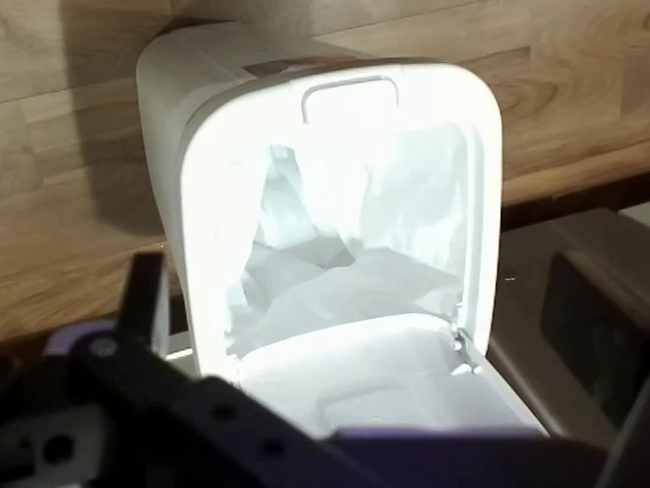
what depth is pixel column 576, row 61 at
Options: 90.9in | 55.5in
55.5in
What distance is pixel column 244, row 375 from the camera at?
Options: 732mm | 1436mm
732mm
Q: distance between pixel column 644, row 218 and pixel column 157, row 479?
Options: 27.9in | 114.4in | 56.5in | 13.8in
56.5in
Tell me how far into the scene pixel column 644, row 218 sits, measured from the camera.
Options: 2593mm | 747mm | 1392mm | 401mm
1392mm
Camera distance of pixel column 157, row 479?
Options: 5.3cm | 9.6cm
9.6cm
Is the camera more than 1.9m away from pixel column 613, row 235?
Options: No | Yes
No
